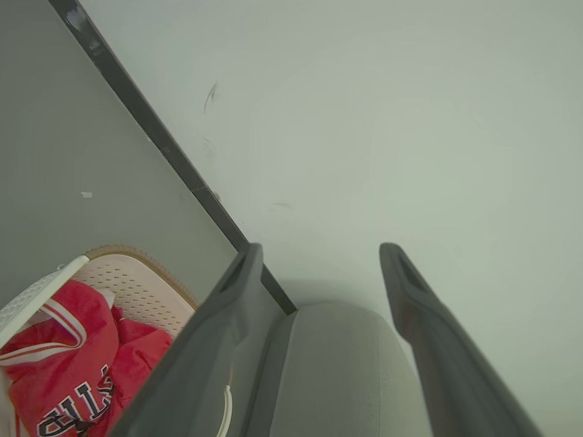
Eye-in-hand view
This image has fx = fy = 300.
i need the depth for the spot at column 448, row 193 -> 572 mm.
I need to know which is nearer the camera, the spot at column 170, row 202 or the spot at column 113, row 213. -> The spot at column 113, row 213.
What's the distance from my viewpoint to the spot at column 81, row 15? -> 484 mm.
Depth-wise, which is further back, the spot at column 299, row 215 or the spot at column 41, row 54? -> The spot at column 299, row 215.
Compute the depth of the spot at column 413, row 190 in camera coordinates. -> 586 mm.
Tell me the distance between the spot at column 41, row 54 and the spot at column 299, row 215. -> 522 mm.
